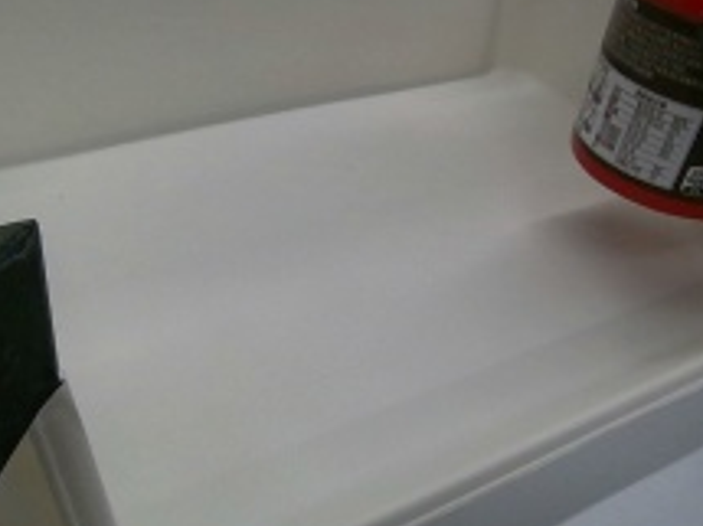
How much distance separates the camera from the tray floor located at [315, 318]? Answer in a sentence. Seen from the camera, the tray floor located at [315, 318] lies at a depth of 225 mm.
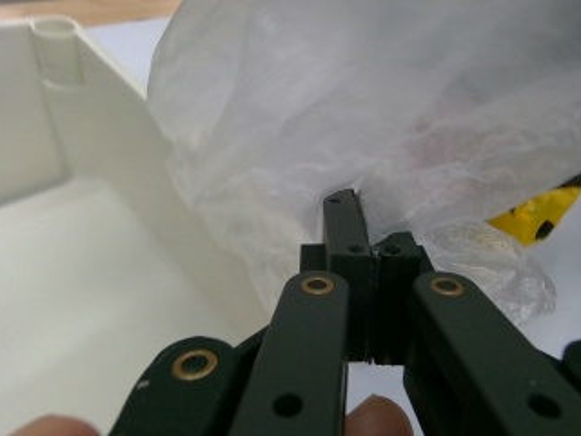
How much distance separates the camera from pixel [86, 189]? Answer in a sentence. Seen from the camera, pixel [86, 189] lies at a depth of 222 mm.
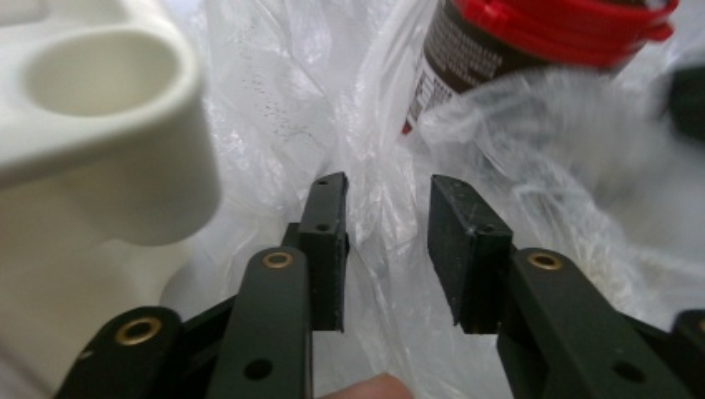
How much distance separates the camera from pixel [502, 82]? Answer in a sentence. Seen from the camera, pixel [502, 82] lies at a depth of 95 mm.
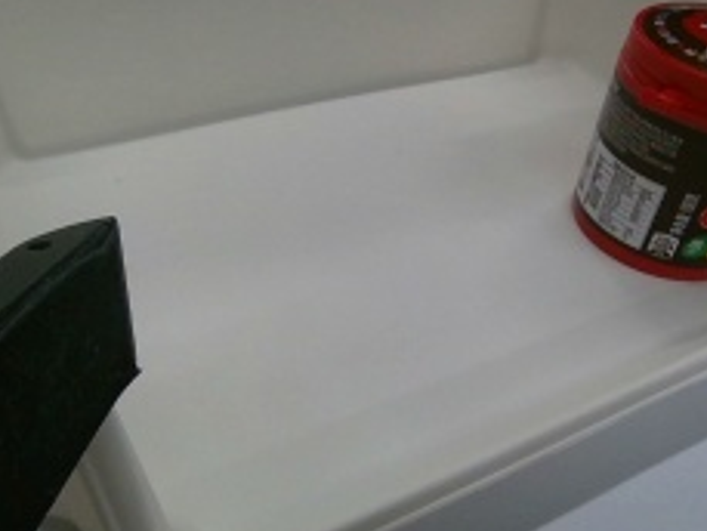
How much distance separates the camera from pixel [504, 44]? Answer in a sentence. Seen from the camera, pixel [504, 44] lies at a depth of 327 mm.
